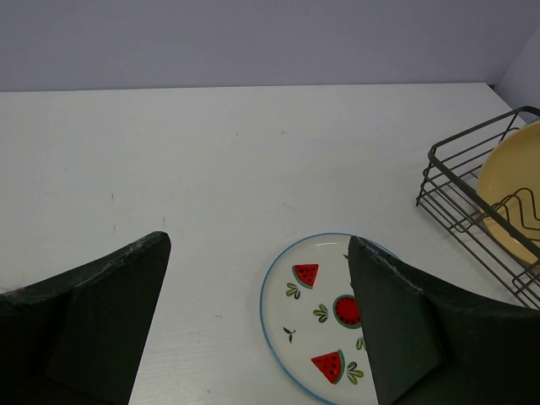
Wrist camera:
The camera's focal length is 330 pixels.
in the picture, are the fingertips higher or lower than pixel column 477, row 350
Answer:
Higher.
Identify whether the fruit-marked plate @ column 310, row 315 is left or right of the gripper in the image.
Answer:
Right.
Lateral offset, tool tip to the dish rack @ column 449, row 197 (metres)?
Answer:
Right by 0.273 m.
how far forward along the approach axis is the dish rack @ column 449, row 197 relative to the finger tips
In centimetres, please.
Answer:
24.4 cm.
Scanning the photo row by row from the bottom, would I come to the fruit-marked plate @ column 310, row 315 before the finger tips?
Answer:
Yes.
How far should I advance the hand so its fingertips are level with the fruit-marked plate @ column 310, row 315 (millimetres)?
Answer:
63 mm.
